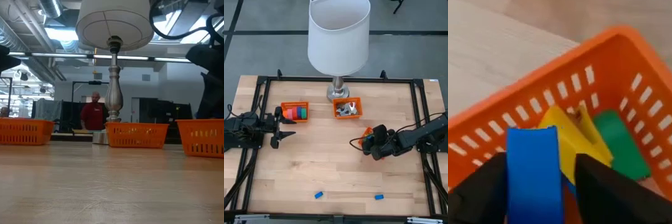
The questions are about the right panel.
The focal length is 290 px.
what is the distance from camera to the spot at (x=586, y=150) minus the distance to the blue stapler at (x=533, y=184)
Roughly is fine.
Answer:
41 mm
Camera distance of the spot at (x=667, y=162)? Roughly is fine.
Answer:
149 mm
Quick one: depth of the spot at (x=455, y=110)? Roughly is fine.
Answer:
180 mm
Depth-wise, which is further back, the spot at (x=550, y=123) or the spot at (x=484, y=57)?
Answer:
The spot at (x=484, y=57)
Tell me how far it is between the spot at (x=586, y=150) and the blue stapler at (x=533, y=184). Roughly is fine.
Answer:
45 mm
